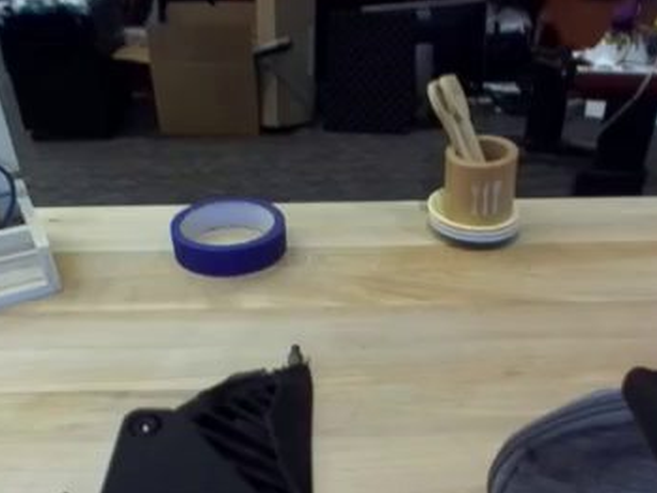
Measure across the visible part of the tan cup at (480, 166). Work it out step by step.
Real span ≈ 7.8 cm
Edge pixels: (475, 224), (483, 135)
Apparent span = √((483 − 475)² + (224 − 135)²) = 89 px
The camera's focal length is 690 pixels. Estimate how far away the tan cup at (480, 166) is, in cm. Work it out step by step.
Depth = focal length × real span ÷ apparent span = 690 × 7.8 ÷ 89 = 60.5 cm
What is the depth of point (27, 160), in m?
3.061
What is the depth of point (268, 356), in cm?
47.1
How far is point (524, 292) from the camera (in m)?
0.531
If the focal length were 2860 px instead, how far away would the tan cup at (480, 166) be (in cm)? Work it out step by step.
Depth = focal length × real span ÷ apparent span = 2860 × 7.8 ÷ 89 = 250.7 cm
